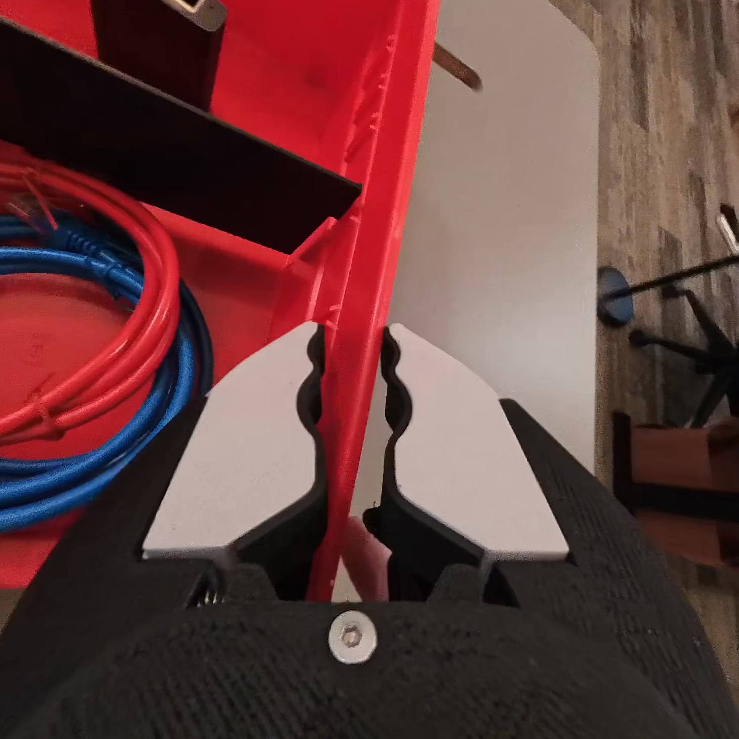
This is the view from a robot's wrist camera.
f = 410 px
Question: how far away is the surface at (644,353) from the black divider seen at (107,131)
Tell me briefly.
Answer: Just about 197.8 cm.

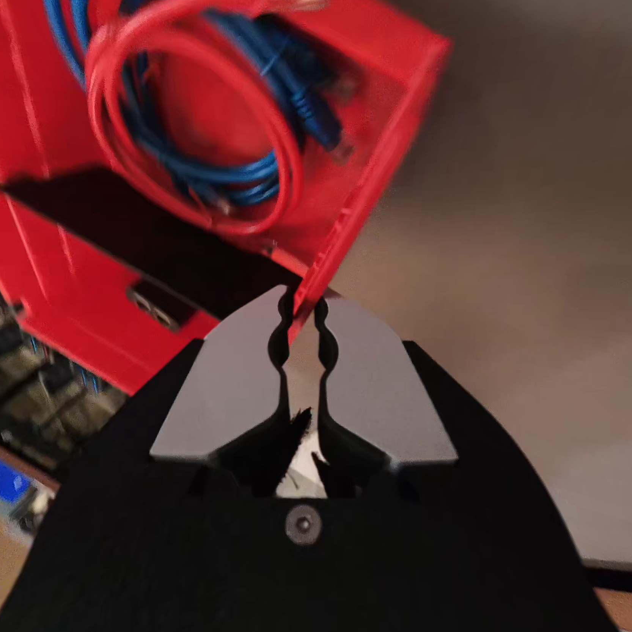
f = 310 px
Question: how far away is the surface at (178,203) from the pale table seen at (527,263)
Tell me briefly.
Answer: Just about 21.4 cm.

